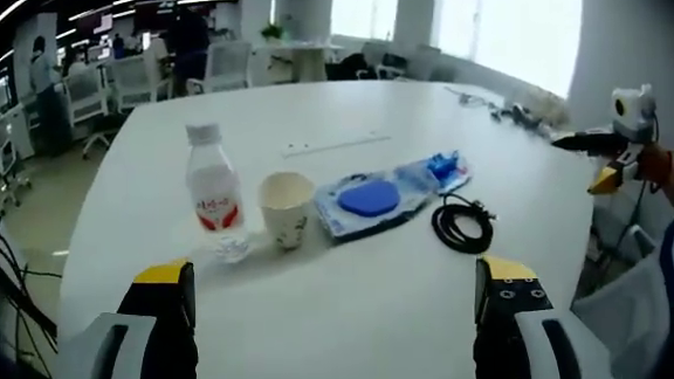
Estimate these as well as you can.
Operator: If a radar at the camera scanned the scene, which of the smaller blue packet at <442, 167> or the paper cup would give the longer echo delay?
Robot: the smaller blue packet
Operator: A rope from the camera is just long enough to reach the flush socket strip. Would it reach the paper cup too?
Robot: yes
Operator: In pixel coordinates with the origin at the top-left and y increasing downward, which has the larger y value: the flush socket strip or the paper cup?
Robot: the paper cup
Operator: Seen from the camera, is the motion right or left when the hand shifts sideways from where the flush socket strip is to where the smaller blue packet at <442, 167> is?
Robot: right
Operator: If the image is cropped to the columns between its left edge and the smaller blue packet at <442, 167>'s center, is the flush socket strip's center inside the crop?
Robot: yes
